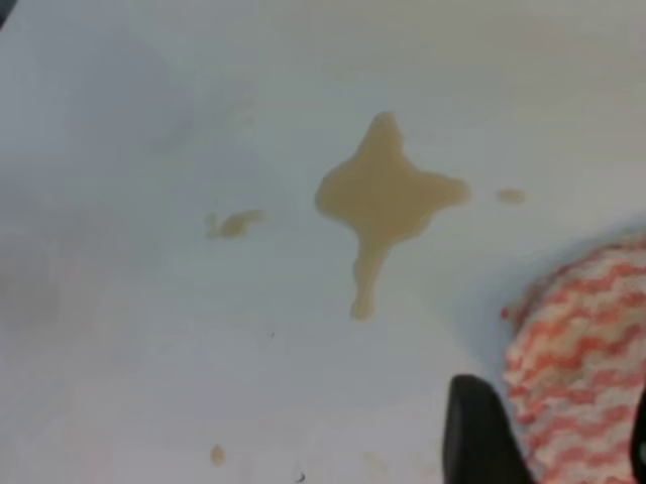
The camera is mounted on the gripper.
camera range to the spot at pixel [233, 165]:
36.6 centimetres
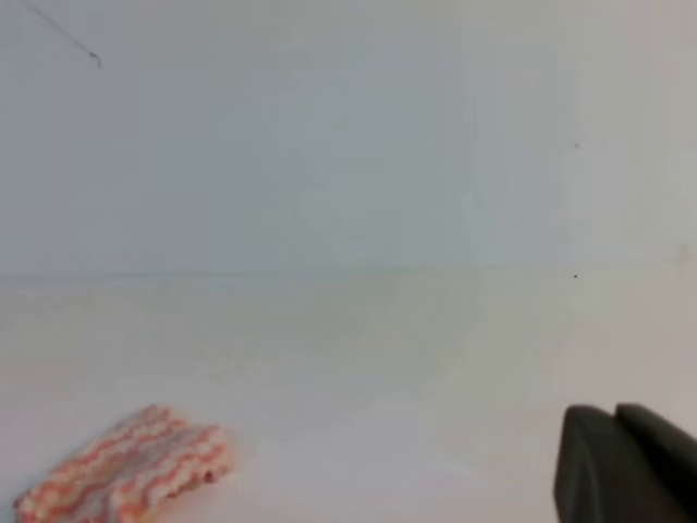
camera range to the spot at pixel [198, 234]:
46.0 centimetres
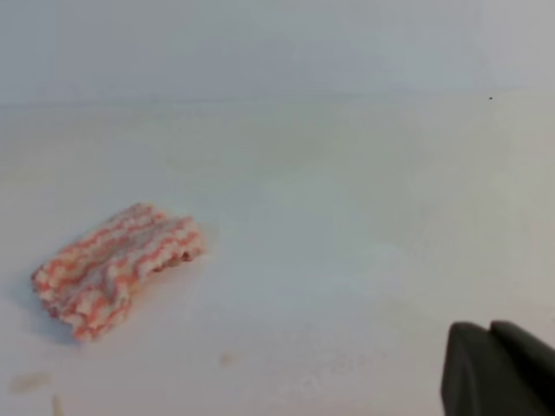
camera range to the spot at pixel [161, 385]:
29.1 centimetres
